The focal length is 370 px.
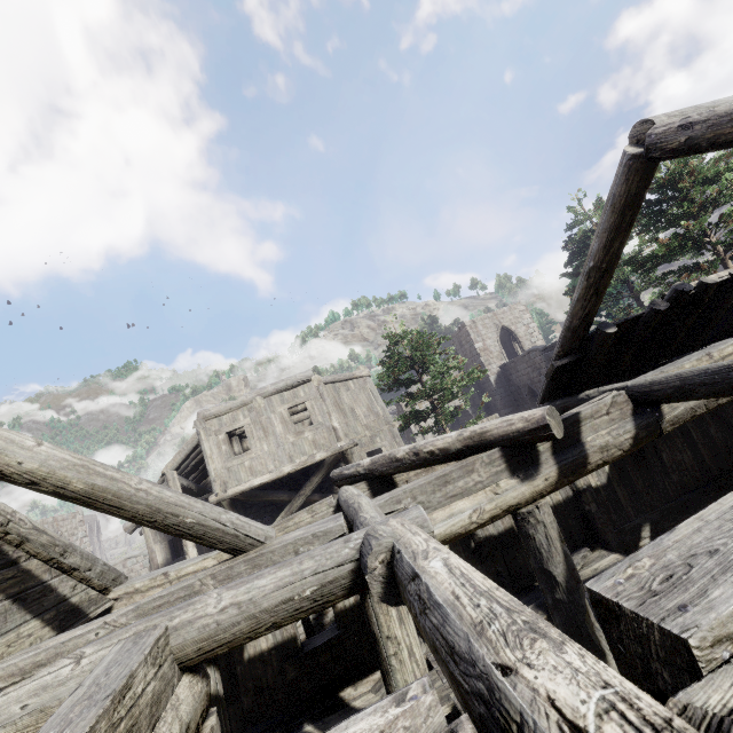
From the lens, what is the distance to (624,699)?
782 millimetres

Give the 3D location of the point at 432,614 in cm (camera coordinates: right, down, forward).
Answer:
(29, 108, 160)

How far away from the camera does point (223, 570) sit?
425cm

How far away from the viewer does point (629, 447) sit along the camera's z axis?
5.34m

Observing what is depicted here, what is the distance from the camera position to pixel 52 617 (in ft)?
16.1

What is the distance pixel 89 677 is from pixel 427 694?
2525mm

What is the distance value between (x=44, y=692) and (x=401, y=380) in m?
16.5

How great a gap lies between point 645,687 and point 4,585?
645 centimetres

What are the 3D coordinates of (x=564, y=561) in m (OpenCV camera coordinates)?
(2.60, 2.57, 4.82)

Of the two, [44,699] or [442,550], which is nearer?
[442,550]

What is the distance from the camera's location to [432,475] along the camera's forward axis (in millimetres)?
5043

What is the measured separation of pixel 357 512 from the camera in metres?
4.39

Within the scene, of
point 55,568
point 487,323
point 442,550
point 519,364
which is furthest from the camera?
point 487,323

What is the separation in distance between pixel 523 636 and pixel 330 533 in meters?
3.68

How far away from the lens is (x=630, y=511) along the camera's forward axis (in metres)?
7.80

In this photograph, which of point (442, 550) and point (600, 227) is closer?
point (442, 550)

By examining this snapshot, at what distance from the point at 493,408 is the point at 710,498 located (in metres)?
23.6

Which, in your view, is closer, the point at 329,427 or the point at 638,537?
the point at 638,537

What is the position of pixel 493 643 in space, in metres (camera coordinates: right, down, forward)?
(0.39, 0.86, 1.14)

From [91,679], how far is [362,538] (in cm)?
193

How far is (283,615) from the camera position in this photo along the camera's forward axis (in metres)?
2.84

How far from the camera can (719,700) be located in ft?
2.64

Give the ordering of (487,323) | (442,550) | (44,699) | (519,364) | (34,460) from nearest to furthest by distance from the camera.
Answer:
1. (442,550)
2. (44,699)
3. (34,460)
4. (519,364)
5. (487,323)
